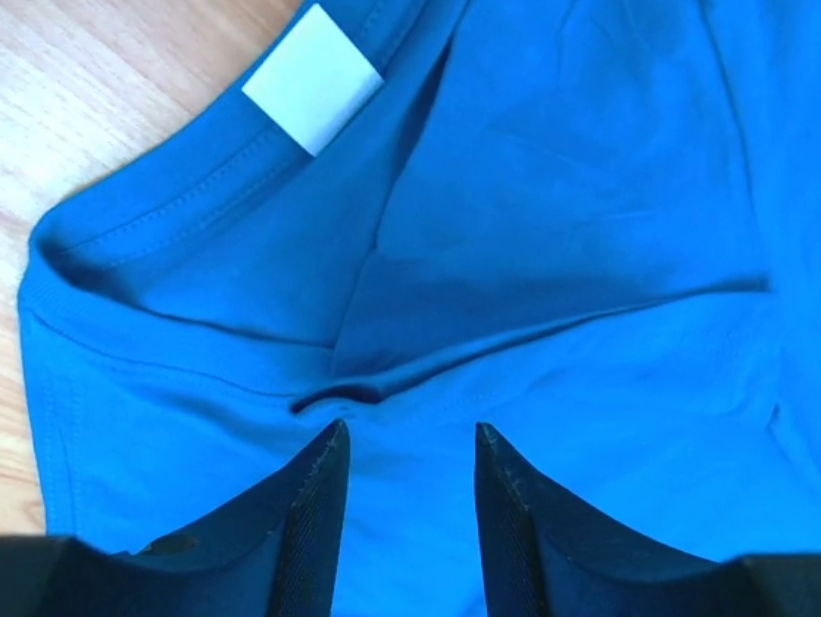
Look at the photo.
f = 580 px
The physical width of the white label comes out to 2 centimetres.
The segment joining the cloth at pixel 586,234 and the white label at pixel 314,80 has a length of 9 centimetres.
